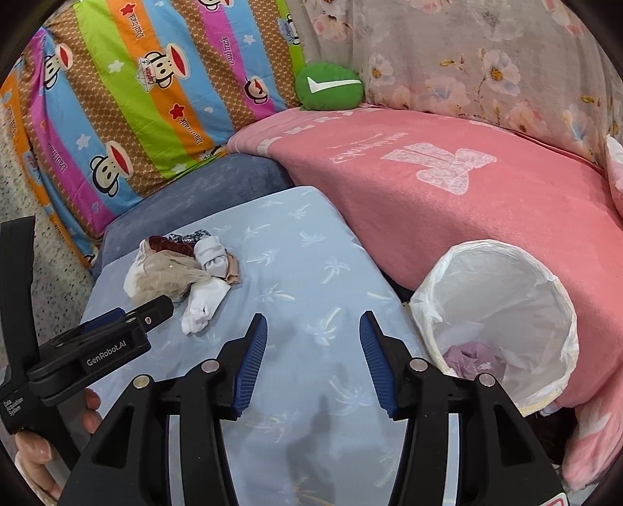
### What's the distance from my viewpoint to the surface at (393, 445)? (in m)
0.168 m

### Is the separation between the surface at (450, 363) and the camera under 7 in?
no

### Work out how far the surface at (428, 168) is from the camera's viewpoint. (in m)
0.431 m

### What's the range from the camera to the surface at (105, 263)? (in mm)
553 mm

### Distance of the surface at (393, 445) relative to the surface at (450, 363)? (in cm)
23.7 cm

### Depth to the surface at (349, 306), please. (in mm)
297 mm

